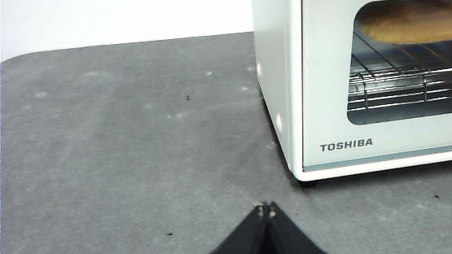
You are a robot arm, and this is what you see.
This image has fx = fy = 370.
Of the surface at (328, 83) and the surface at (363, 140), the surface at (328, 83) is higher.
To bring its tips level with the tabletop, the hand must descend 11.9 cm.
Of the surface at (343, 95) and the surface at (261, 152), the surface at (343, 95) is higher.
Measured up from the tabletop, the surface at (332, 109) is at 8.3 cm.
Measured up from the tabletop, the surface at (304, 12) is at 15.4 cm.
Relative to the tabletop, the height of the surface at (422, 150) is 3.6 cm.
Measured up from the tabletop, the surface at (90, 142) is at 0.0 cm.
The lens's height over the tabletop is 21.0 cm.
